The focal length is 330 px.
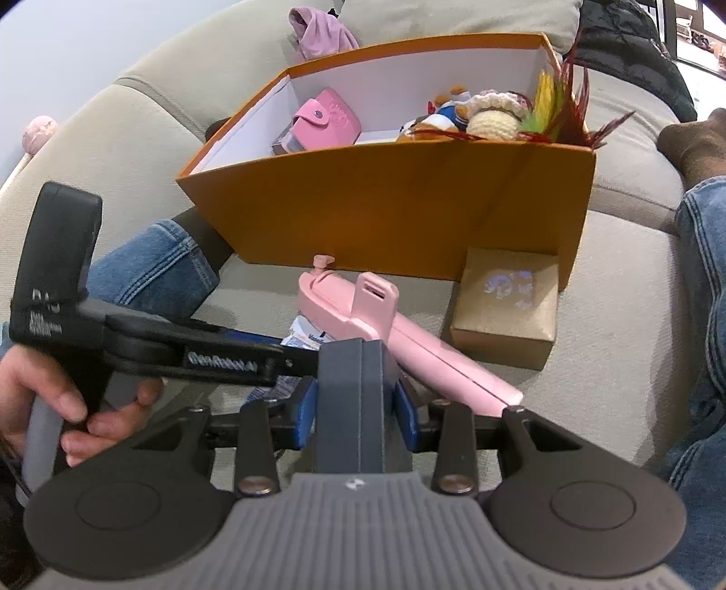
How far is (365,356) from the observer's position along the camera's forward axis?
129 mm

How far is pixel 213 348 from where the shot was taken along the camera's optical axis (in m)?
0.142

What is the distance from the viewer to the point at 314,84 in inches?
13.11

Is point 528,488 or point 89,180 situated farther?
point 89,180

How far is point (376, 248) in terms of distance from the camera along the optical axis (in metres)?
0.242

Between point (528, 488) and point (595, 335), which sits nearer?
point (528, 488)

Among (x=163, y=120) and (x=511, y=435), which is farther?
(x=163, y=120)

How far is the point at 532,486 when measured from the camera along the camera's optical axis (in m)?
0.053

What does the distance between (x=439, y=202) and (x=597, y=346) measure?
13.2 centimetres

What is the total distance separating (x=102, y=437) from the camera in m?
0.140

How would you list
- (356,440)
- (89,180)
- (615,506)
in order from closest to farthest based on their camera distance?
(615,506)
(356,440)
(89,180)

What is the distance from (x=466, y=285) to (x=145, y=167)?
0.429m

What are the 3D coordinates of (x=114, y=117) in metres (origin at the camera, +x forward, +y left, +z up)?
(0.343, 0.352, 0.284)

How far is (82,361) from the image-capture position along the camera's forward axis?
0.450 feet

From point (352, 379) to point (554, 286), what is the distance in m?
0.125

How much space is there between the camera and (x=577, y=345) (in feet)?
0.574

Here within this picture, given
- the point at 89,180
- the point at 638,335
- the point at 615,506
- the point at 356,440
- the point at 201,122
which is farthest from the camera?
the point at 201,122

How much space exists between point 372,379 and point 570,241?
0.143 meters

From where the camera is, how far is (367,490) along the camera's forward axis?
0.188 feet

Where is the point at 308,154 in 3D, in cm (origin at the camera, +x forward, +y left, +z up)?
(18.4, 2.7, 9.2)

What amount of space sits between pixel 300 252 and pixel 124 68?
0.678m

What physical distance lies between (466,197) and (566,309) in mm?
100

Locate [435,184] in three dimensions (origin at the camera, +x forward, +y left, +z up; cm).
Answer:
(17.2, -4.4, 6.9)
